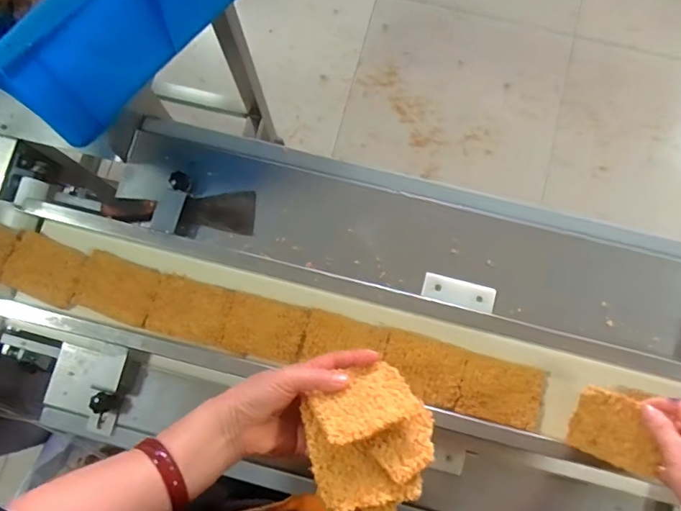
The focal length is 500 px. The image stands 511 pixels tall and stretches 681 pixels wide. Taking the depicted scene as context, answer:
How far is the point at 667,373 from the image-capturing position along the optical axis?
54.1 cm

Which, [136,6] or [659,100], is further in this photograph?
[659,100]

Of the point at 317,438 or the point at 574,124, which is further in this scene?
the point at 574,124

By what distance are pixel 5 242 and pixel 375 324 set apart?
0.447 meters

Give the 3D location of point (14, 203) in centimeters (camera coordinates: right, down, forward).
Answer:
(-39.8, -6.3, 62.6)

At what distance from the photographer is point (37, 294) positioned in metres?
0.582

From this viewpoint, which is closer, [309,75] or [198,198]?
[198,198]

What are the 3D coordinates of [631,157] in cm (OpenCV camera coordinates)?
(77.4, -25.8, 132.8)

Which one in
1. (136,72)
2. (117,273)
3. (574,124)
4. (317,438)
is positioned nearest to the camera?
(317,438)

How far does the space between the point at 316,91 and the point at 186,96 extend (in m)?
0.408

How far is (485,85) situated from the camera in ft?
4.765

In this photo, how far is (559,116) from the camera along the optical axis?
4.642ft

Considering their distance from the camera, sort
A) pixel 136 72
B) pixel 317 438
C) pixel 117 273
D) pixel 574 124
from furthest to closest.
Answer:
pixel 574 124 > pixel 117 273 > pixel 136 72 > pixel 317 438

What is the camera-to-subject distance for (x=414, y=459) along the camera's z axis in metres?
0.413

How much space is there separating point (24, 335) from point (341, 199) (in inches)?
16.09

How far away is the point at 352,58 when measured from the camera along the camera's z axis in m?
1.478

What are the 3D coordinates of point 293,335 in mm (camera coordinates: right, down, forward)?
(-54, 92, 570)

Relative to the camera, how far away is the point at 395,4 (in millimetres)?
1473

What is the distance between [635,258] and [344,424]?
402 millimetres

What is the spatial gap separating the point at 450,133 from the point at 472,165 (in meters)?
0.112

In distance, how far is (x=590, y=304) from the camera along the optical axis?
1.881 feet

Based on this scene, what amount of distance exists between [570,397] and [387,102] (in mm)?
1063

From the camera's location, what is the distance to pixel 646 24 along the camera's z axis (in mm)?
1493
